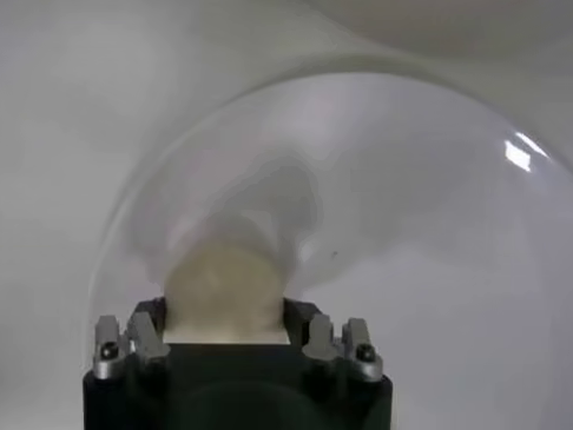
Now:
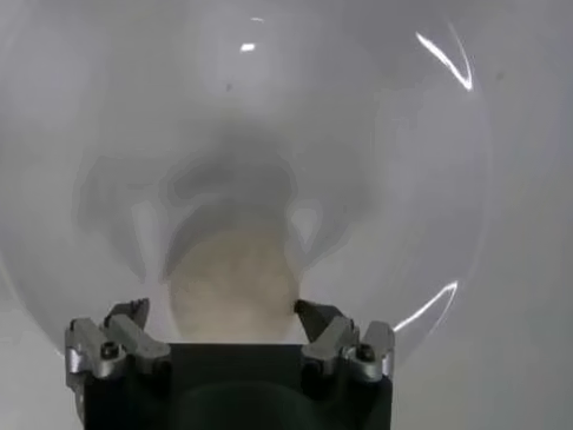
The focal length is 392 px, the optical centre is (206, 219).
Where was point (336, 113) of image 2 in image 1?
[448, 290]
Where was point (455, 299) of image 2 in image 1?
out of view
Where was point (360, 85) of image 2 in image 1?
[479, 263]
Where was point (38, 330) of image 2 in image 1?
out of view
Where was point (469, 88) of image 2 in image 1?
out of view
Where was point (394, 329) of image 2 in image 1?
out of view
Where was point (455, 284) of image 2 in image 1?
out of view
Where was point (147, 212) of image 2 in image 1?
hidden
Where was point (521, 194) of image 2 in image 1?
out of view
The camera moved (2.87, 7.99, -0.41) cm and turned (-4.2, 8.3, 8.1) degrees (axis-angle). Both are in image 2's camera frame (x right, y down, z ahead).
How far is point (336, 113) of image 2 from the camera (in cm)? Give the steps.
Same point in image 1: (448, 290)
Lens distortion: small
Without the rotation = (448, 290) rotated by (4.2, -8.3, -8.1) degrees = (379, 229)
Parallax in y = 229 - 113 = 116 px
Pixels from centre = 229 - 219 = 10 px
Depth = (focal length * move down - pixels from centre * move ahead) / parallax = (392 * 7.99 - 10 * (-0.41)) / 116 = (3132.08 - (-4.1)) / 116 = 3136.18 / 116 = 27.0 cm
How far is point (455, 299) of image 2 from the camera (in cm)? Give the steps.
Same point in image 1: out of view, so can't triangulate
Estimated depth: about 28.3 cm
